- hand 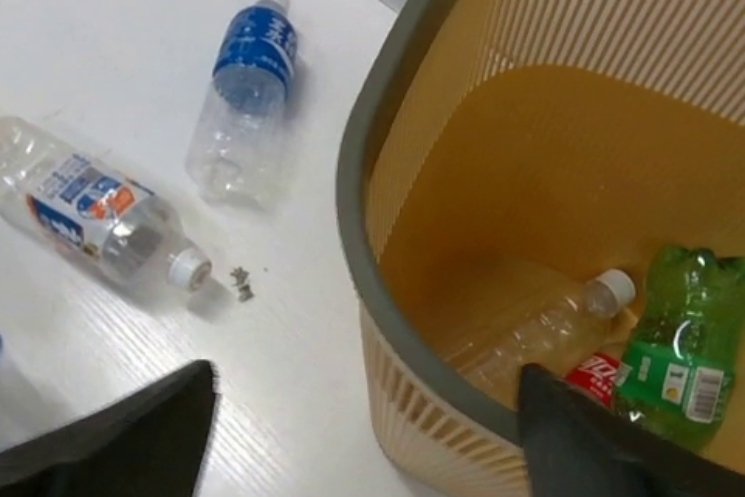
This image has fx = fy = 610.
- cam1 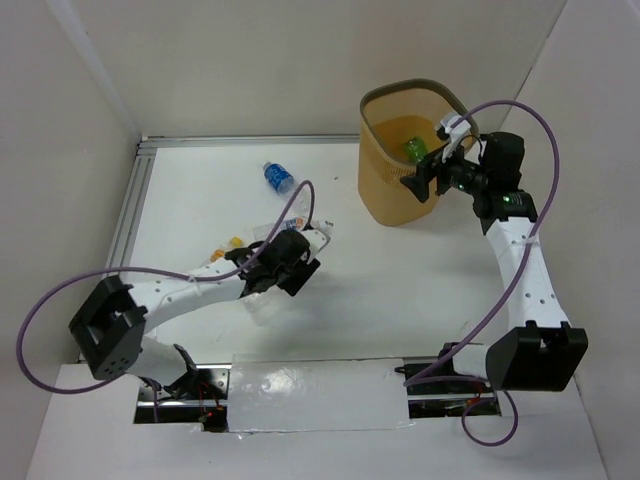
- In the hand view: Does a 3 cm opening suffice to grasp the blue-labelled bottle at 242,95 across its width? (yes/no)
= no
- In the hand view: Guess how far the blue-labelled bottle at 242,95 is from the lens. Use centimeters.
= 51.5
